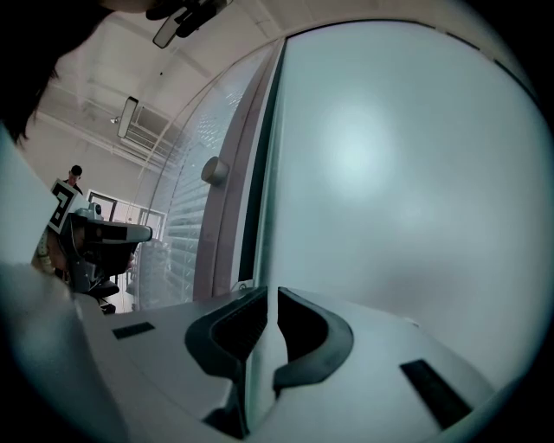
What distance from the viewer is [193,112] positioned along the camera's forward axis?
440 millimetres

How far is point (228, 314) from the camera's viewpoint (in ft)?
0.21

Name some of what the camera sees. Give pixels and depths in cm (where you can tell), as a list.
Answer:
- office chair (106, 291)
- dark strip (260, 173)
- knob (213, 169): 13.2 cm
